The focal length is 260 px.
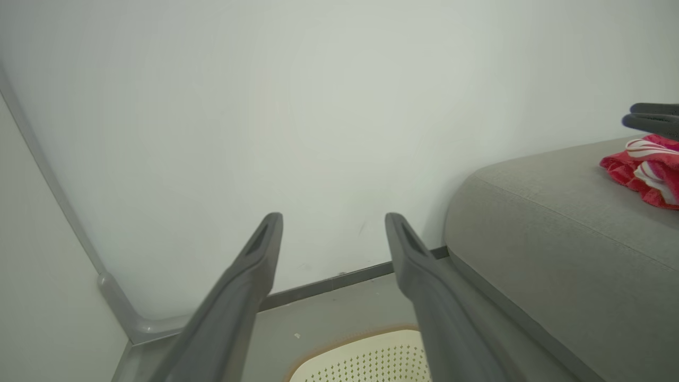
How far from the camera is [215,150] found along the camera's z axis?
1.625ft

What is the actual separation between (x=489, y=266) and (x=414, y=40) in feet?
1.689

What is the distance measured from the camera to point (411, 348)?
462mm

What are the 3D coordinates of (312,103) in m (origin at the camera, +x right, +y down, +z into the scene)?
(-0.052, -0.156, 0.515)

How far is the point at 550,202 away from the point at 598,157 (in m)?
0.245

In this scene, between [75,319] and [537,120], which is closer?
[75,319]

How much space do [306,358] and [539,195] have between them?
20.10 inches

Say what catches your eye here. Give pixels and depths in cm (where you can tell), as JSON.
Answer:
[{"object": "clothing", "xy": [644, 170]}, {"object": "basket", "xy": [366, 358], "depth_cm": 45.2}, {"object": "seat", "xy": [557, 228], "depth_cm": 43.8}]

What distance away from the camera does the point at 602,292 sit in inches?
14.50

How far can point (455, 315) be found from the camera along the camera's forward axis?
0.206 ft

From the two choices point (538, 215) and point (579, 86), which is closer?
point (538, 215)

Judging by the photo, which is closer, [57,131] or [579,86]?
[57,131]

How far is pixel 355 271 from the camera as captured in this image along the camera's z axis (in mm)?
730

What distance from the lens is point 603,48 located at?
0.689 meters

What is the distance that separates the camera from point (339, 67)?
1.651 feet

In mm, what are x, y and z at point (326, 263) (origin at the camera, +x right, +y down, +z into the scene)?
(-32, 217, 689)

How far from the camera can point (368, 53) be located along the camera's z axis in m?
0.508

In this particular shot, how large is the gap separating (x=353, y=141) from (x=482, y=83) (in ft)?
1.143
